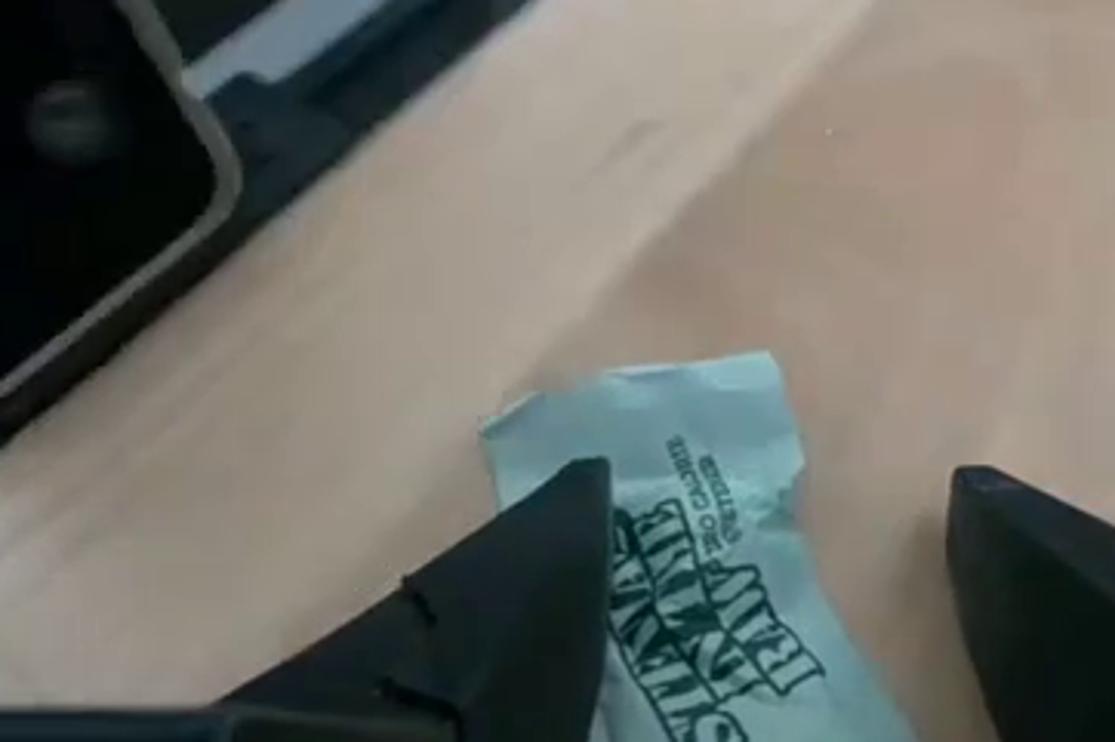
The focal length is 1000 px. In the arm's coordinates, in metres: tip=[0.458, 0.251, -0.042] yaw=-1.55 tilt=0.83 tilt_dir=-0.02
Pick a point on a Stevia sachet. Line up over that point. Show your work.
Stevia sachet: pixel (722, 604)
Where the gripper would land: (773, 511)
Offset right in the picture ≈ -0.006 m
Offset up in the picture ≈ -0.011 m
Picture right, in the arm's axes = (cos(yaw), sin(yaw)) = (cos(-1.55), sin(-1.55)) = (0.021, -1.000)
Picture up, in the arm's axes = (-sin(yaw), cos(yaw)) = (1.000, 0.021)
Move = offset right × picture right + offset up × picture up = -0.006 × (0.021, -1.000) + (-0.011) × (1.000, 0.021) = (-0.011, 0.006) m
New position = tip + move = (0.458, 0.251) + (-0.011, 0.006) = (0.447, 0.257) m
Distance to move = √((-0.011)² + 0.006²) = 0.013 m
Lined up before the move (within 0.02 m)? 0.013 < 0.02, so yes
